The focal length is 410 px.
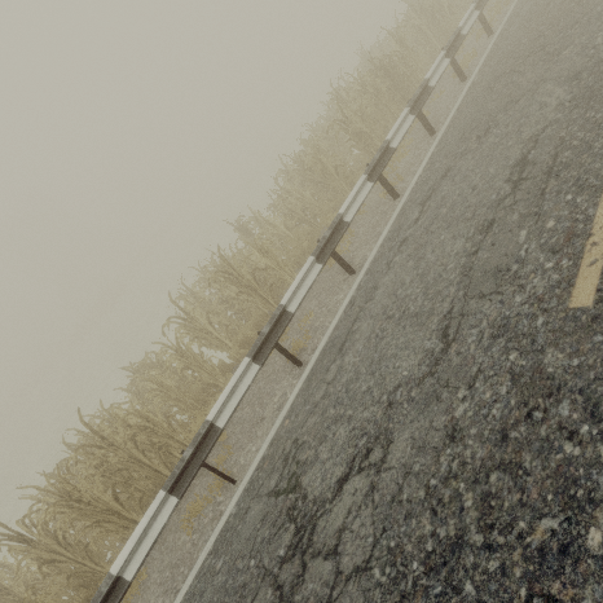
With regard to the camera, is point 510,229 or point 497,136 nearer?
point 510,229

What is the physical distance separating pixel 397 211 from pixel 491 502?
5629mm

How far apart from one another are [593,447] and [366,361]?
8.90 feet

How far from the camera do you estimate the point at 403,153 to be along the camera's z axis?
9765mm

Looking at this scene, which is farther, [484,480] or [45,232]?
[45,232]

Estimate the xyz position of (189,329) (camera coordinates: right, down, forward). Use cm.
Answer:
(-240, 62, 891)

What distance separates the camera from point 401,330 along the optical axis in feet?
16.3

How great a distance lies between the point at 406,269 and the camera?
5.85m

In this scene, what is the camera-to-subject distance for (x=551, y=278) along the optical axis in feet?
12.4

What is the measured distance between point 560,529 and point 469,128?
6916 millimetres

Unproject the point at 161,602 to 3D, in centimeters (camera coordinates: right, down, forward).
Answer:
(-185, 396, 525)

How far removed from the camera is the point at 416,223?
662 cm

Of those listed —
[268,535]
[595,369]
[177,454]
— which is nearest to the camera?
[595,369]

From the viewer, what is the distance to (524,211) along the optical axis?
472cm

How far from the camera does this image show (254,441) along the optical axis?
619 centimetres

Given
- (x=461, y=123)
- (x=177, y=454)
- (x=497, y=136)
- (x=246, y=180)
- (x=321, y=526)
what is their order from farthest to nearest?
1. (x=246, y=180)
2. (x=461, y=123)
3. (x=177, y=454)
4. (x=497, y=136)
5. (x=321, y=526)

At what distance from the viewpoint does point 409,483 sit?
3415mm

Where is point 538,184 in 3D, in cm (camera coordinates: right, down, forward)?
(276, -135, 486)

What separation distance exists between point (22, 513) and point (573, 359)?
871 inches

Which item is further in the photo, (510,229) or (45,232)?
(45,232)

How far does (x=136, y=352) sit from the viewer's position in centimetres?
2271
